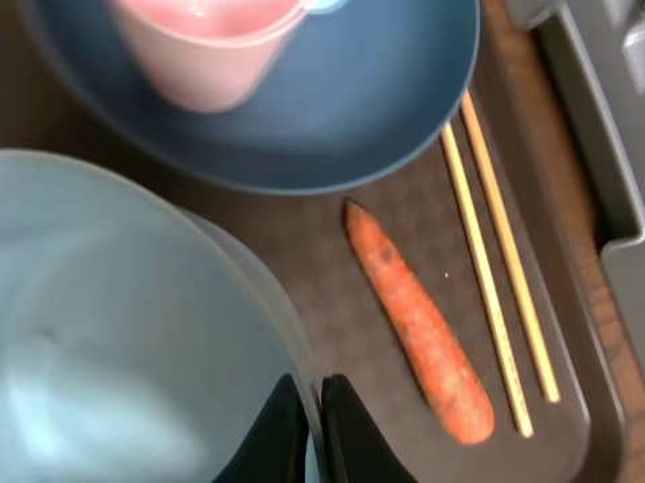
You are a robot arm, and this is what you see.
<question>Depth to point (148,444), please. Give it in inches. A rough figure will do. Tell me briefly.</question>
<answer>5 inches, roughly.</answer>
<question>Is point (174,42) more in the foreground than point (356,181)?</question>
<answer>Yes</answer>
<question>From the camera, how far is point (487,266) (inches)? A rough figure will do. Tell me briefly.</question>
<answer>I'd say 10 inches.</answer>
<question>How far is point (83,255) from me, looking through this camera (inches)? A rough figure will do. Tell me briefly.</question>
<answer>The depth is 5 inches.</answer>
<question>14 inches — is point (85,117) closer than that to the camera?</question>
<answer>Yes</answer>
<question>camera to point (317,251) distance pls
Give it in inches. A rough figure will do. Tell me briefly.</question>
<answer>Around 9 inches.</answer>
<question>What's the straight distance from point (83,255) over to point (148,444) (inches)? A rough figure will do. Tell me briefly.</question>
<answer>2 inches or so.</answer>
